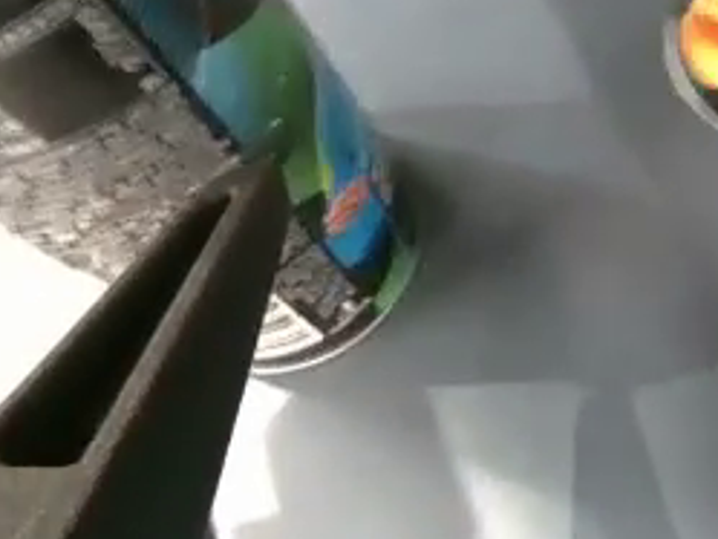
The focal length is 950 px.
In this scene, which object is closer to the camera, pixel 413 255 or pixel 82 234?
pixel 82 234

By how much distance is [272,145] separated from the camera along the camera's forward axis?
6.13 inches

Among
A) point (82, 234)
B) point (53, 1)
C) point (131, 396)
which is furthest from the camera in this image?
point (82, 234)

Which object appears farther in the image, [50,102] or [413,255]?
[413,255]

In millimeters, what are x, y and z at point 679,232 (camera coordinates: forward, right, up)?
(206, 72, 8)

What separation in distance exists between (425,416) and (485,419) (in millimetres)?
13

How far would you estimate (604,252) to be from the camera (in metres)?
0.208

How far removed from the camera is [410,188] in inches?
8.94

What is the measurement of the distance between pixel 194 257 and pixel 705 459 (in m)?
0.121

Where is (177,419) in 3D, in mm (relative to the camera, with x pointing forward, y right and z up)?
(98, -17, -14)

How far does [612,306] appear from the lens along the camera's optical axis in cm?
20.3

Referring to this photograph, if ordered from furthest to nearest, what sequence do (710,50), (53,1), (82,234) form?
(710,50), (82,234), (53,1)

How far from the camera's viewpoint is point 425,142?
231 millimetres

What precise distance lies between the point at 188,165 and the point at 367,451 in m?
0.084

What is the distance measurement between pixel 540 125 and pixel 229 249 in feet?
0.431

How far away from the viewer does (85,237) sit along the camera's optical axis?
15.3 centimetres

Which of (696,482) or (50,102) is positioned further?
(696,482)

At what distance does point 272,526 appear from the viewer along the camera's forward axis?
0.203m

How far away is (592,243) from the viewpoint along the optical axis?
210 millimetres

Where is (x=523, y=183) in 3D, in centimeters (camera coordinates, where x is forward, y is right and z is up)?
(22.0, 3.9, 2.1)

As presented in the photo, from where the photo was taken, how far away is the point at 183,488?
0.100 metres

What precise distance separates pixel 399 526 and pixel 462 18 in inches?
5.05
